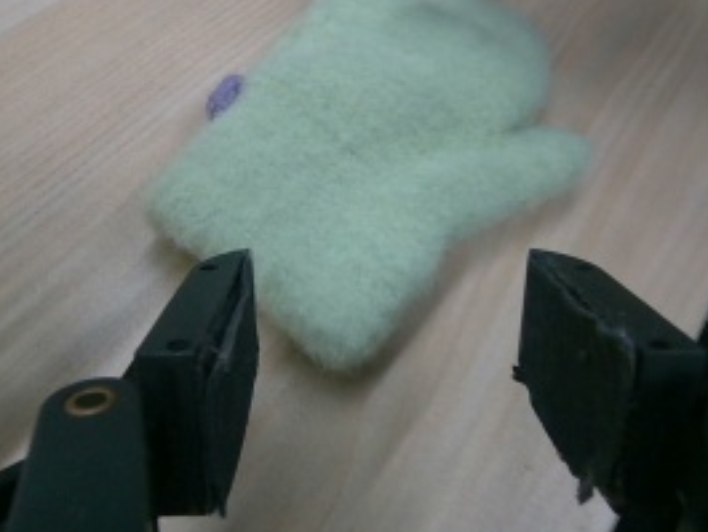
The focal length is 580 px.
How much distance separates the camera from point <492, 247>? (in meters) 0.150 m
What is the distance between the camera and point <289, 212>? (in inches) 4.8 in
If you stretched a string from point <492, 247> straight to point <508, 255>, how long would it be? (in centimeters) 0.5 cm
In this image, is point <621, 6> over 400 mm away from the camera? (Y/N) N
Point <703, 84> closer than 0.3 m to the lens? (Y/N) Y
